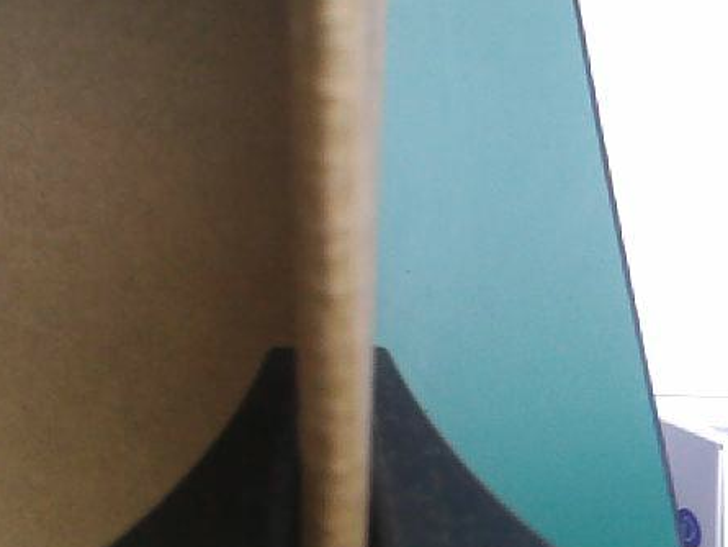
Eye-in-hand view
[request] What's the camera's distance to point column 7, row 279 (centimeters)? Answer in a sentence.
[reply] It's 16.8 centimetres away.
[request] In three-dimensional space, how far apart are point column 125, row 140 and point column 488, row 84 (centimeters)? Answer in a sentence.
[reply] The distance is about 14.3 centimetres.
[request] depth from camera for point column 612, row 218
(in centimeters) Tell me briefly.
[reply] 28.2 centimetres or so.
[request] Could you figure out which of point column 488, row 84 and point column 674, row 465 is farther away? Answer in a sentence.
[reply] Point column 674, row 465 sits farther back.
